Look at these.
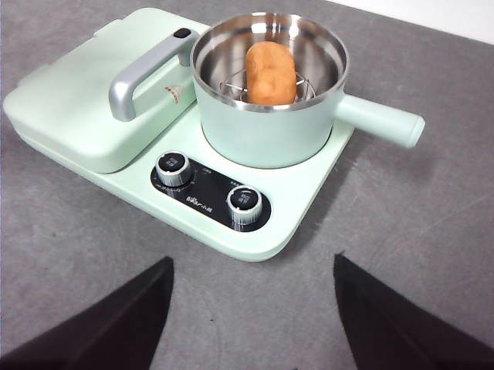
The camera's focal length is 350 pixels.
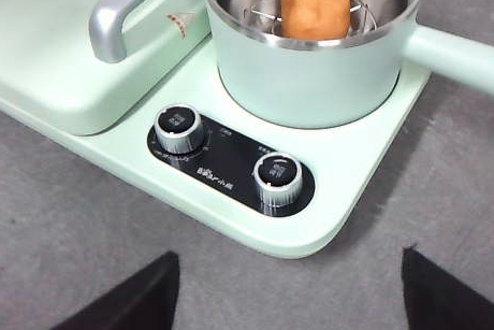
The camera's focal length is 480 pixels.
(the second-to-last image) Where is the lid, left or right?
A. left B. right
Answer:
A.
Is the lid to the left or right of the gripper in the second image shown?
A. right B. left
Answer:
B.
